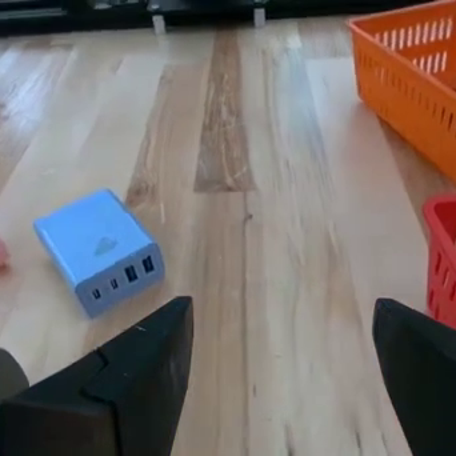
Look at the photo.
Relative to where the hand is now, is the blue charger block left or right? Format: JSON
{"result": "left"}
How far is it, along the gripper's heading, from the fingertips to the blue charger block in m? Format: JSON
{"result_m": 0.098}
